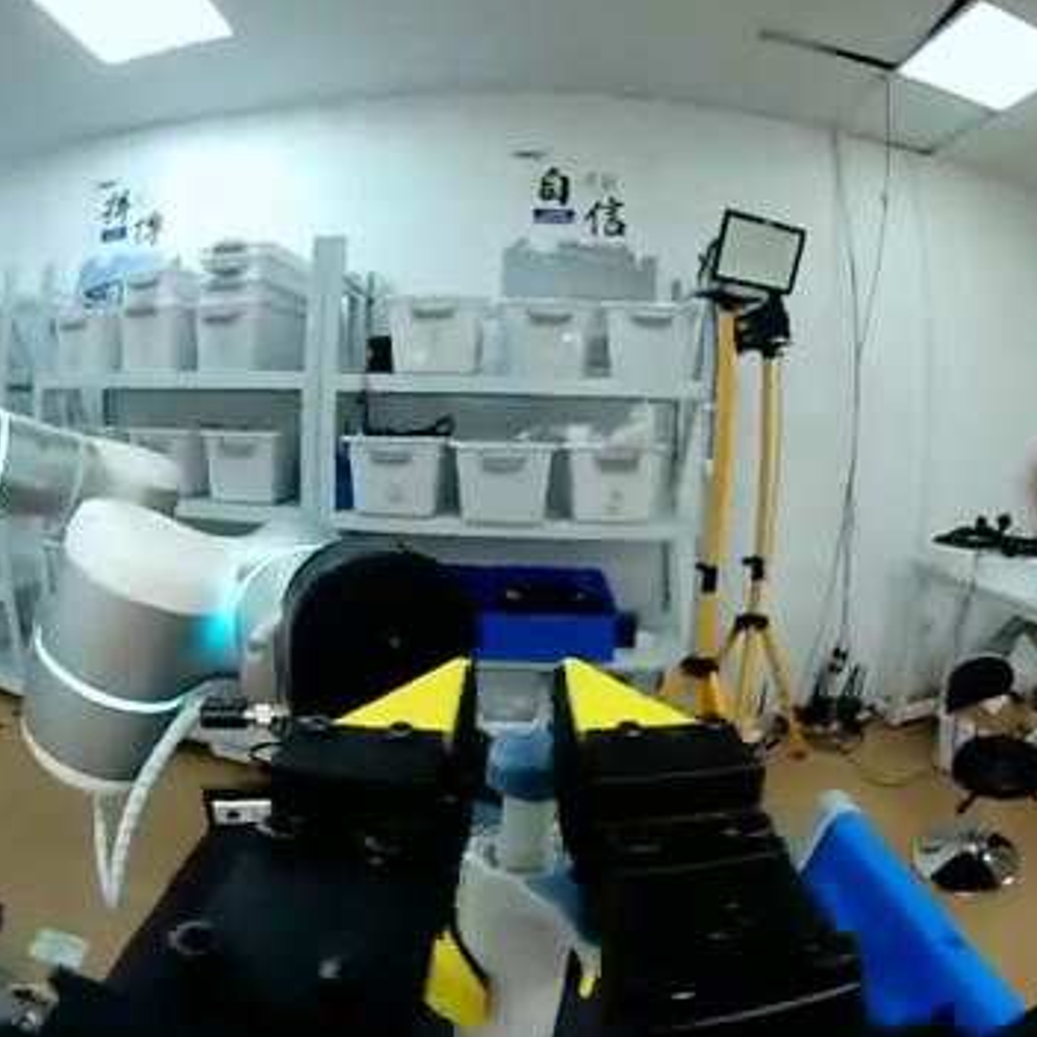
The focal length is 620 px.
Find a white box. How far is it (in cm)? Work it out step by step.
Pixel: (502, 475)
Opposite edges: (456, 481), (548, 484)
Apparent size = sqrt((548 - 456)^2 + (484 - 481)^2) = 92 px
Real size: about 25.6 cm
Distance from the camera = focal length * real size / apparent size = 620 * 25.6 / 92 = 172.5 cm
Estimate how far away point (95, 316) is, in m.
1.800
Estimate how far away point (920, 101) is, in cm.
194.0
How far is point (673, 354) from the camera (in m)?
1.811
